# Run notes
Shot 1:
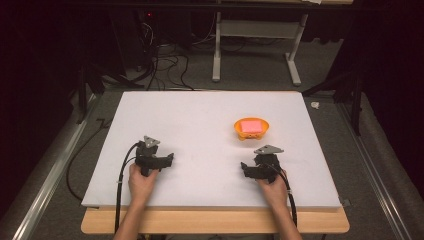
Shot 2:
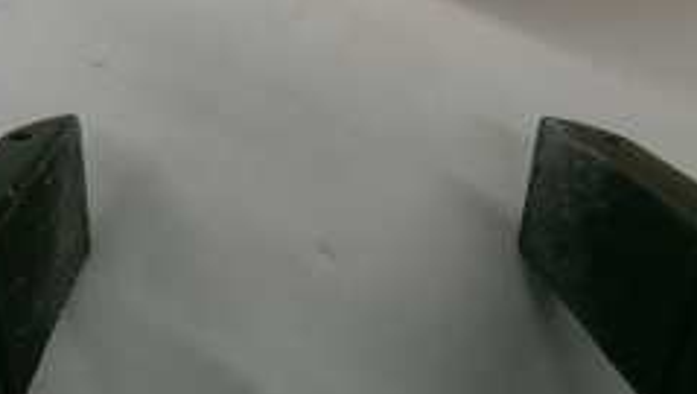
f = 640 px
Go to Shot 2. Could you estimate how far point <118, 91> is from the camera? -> 112 millimetres
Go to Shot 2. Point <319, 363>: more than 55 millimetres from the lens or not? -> yes
